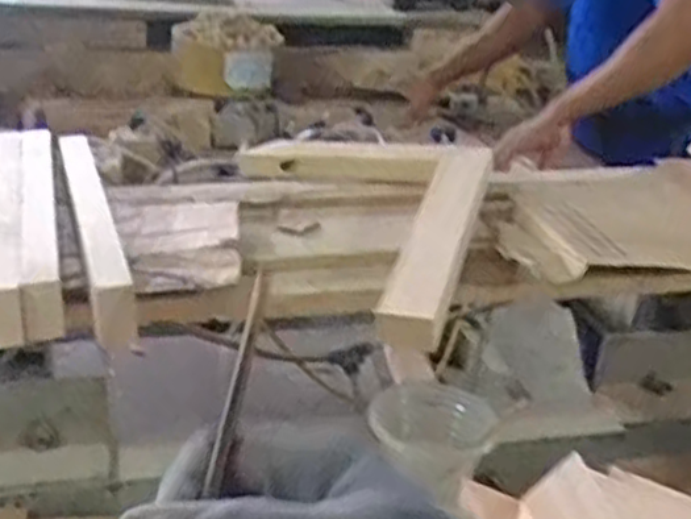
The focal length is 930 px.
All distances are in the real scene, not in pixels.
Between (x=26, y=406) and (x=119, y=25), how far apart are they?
1493 millimetres

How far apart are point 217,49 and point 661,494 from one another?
1.582 meters

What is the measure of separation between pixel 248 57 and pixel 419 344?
139.5cm

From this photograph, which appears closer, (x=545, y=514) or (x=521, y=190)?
(x=545, y=514)

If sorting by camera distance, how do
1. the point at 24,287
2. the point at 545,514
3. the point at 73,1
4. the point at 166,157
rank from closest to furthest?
1. the point at 545,514
2. the point at 24,287
3. the point at 166,157
4. the point at 73,1

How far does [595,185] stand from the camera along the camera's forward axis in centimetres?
109.9

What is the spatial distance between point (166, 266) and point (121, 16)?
1.538 m

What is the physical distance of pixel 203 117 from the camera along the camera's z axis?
187.6 cm

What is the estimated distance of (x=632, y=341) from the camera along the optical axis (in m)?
1.067

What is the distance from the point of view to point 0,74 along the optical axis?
2122mm

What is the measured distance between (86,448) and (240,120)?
105.4cm

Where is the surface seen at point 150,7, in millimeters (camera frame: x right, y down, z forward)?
(-463, -599, 2202)

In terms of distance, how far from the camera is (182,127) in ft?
6.181

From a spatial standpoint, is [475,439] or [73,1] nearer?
[475,439]

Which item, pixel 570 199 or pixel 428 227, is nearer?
pixel 428 227

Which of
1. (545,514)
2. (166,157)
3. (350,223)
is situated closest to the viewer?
(545,514)

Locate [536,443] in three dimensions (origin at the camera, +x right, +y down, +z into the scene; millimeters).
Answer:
(210, 202, 1037)

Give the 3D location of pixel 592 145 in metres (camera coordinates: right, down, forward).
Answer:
(0.476, -0.219, 1.816)

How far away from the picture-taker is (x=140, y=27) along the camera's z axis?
221.8 centimetres

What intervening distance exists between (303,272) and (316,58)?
138.8 cm

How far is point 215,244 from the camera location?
88.8 cm

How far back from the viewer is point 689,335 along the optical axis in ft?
3.619

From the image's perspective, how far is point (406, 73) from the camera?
7.082 ft
